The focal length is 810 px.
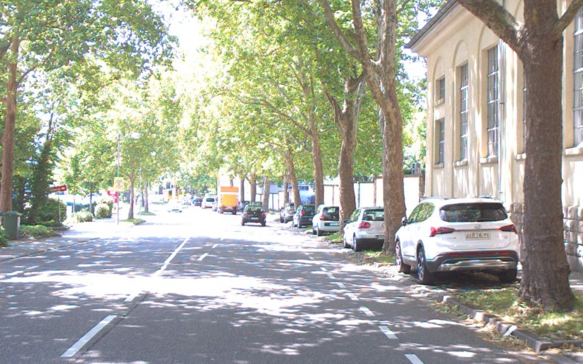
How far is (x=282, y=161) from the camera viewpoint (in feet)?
206

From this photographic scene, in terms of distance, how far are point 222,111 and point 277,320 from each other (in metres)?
38.9

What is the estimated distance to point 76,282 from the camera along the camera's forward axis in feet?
51.2

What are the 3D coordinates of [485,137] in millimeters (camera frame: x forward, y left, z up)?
(25829, -6116, 1335)

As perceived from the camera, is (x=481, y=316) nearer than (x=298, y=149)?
Yes

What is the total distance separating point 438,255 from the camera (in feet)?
51.9

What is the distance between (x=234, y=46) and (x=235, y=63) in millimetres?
5074

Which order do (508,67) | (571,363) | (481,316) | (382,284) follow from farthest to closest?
(508,67) → (382,284) → (481,316) → (571,363)

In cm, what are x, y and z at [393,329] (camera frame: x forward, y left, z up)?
(1018, -129, -176)

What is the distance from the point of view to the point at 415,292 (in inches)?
584

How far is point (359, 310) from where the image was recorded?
39.1 feet

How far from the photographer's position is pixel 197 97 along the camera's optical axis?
142 ft

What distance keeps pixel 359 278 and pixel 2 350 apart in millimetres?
10150

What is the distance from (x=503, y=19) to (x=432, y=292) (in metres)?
5.04

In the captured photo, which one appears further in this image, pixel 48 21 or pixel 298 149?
pixel 298 149

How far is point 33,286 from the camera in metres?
14.9

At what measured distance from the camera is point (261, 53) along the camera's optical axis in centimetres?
3722

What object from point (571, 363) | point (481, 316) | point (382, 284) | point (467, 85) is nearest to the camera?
point (571, 363)

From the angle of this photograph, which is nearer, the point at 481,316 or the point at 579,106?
the point at 481,316

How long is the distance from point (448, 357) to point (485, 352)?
0.63 metres

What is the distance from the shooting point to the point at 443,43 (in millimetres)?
30941

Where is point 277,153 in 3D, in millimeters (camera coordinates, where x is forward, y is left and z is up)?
(61941, 1075, 2079)

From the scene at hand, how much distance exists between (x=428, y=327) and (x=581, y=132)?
9.48 meters
